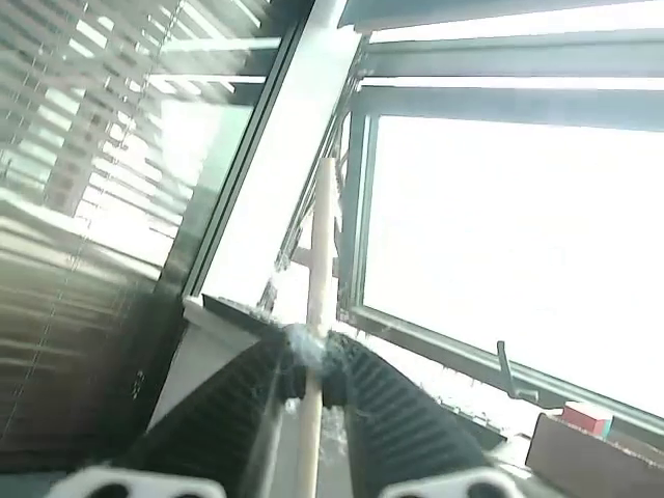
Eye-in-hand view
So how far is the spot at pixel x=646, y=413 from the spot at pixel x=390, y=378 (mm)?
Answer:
716 mm
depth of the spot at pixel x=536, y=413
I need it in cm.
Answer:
70.7 cm
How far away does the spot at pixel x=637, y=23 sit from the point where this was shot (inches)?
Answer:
24.9 in
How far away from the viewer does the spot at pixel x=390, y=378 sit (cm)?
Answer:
10.5 cm
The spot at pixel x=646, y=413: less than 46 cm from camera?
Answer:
no
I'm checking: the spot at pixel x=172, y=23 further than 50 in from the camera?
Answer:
no
